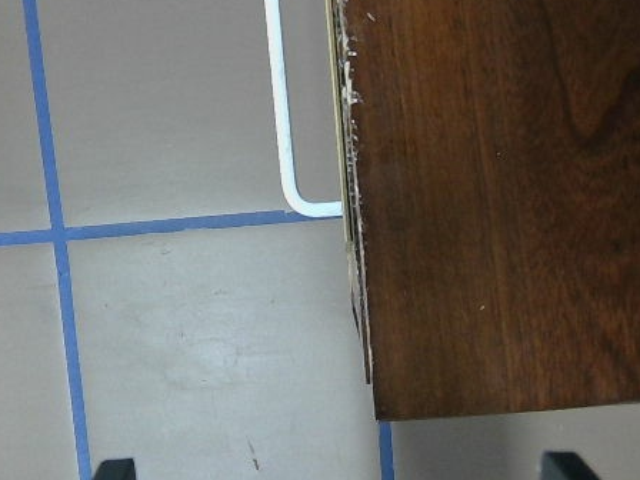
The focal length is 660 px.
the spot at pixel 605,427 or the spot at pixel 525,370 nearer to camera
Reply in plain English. I'd say the spot at pixel 525,370.
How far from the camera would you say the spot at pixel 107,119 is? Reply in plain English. It's 50 cm away.
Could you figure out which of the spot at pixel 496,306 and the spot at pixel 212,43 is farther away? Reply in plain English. The more distant is the spot at pixel 212,43.
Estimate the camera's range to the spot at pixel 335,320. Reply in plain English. I'd say 52 cm.
